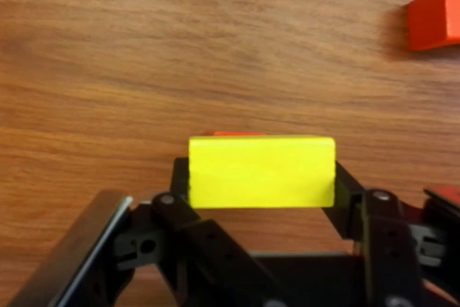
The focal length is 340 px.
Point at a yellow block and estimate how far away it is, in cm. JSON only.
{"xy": [261, 173], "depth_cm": 14.2}
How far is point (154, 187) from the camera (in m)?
0.21
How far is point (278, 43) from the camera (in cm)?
21.1
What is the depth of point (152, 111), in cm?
20.8
